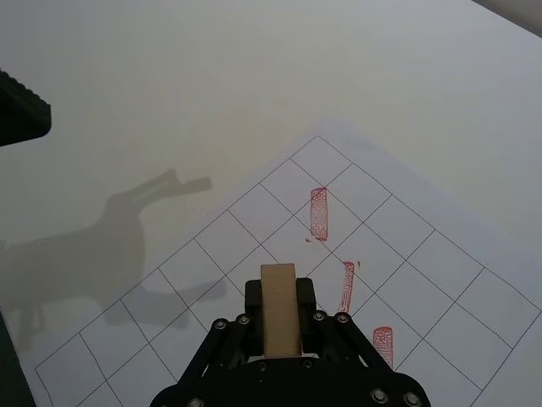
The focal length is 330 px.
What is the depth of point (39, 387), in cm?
21.5
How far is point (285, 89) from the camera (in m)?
0.30
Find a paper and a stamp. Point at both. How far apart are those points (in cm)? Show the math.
Paper: pixel (445, 297), depth ≈ 21.8 cm
Stamp: pixel (318, 195), depth ≈ 25.3 cm
Offset in the image plane ≈ 10.3 cm
Depth offset = 25.3 - 21.8 = 3.5 cm
Distance = sqrt(offset in the image plane^2 + depth offset^2) = sqrt(10.3^2 + 3.5^2) = 10.9 cm
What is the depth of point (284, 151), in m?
0.27
